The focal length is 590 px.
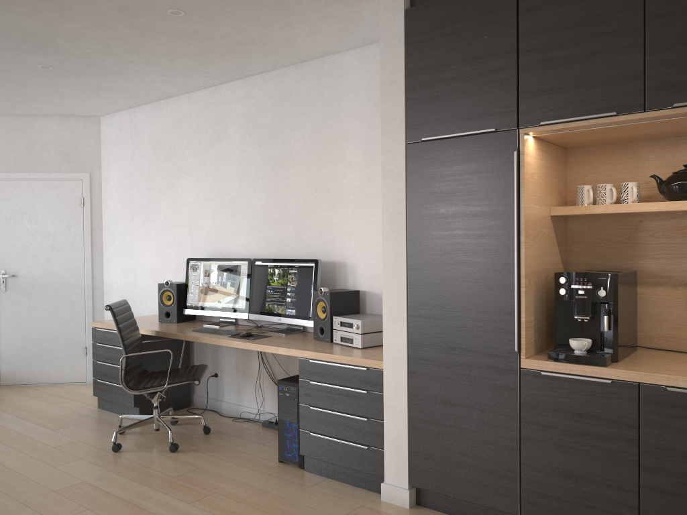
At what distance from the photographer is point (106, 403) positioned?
198 inches

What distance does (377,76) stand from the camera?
3.90 metres

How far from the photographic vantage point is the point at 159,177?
541cm

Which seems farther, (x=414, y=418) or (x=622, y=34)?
(x=414, y=418)

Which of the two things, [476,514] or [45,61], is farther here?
[45,61]

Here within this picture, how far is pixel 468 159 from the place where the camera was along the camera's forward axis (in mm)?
2860

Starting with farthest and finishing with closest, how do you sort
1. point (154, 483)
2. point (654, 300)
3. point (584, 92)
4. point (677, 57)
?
point (154, 483) → point (654, 300) → point (584, 92) → point (677, 57)

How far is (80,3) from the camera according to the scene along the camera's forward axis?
10.5ft

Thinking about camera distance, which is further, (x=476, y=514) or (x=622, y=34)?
(x=476, y=514)

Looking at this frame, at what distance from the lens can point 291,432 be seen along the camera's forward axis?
3679 millimetres

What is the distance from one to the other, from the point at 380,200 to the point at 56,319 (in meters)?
3.89

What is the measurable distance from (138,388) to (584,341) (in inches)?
112

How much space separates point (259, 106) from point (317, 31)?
1067mm

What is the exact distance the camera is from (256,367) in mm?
4673

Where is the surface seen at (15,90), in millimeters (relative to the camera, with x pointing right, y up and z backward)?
(-2737, 1395, -4958)

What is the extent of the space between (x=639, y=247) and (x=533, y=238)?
60cm

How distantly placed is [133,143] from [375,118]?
2815 mm

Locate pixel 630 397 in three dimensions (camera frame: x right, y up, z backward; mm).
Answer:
(1176, -576, -2439)

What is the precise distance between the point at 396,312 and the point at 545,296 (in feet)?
2.46

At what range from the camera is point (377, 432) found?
323cm

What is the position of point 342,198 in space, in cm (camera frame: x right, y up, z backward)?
(-1, 40, -410)

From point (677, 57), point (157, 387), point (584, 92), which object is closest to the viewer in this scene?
point (677, 57)

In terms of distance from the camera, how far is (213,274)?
4.75 m
